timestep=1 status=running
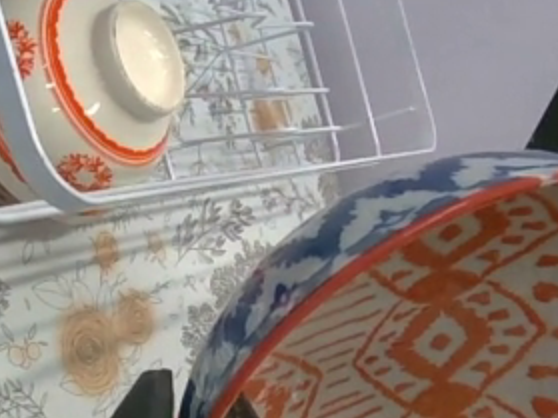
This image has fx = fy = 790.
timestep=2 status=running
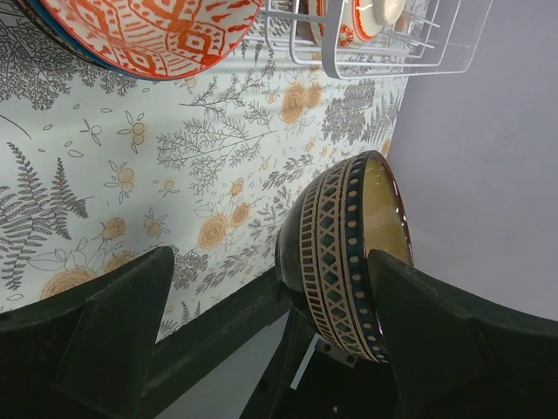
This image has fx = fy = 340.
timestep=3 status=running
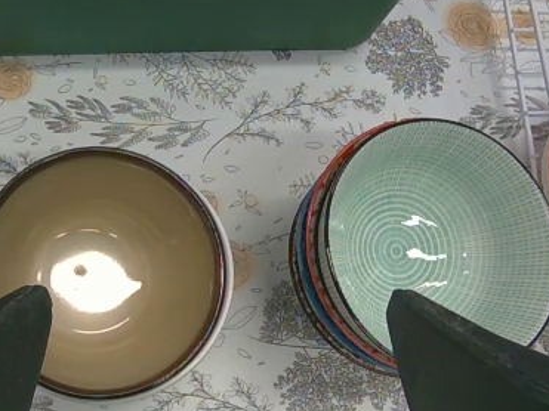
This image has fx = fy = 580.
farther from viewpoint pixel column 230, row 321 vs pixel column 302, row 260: pixel column 230, row 321
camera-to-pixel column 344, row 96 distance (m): 0.390
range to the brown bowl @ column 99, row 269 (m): 0.295
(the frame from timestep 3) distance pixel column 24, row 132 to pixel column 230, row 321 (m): 0.166
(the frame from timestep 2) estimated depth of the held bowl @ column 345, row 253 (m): 0.141
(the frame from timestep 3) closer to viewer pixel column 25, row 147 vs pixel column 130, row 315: pixel column 130, row 315
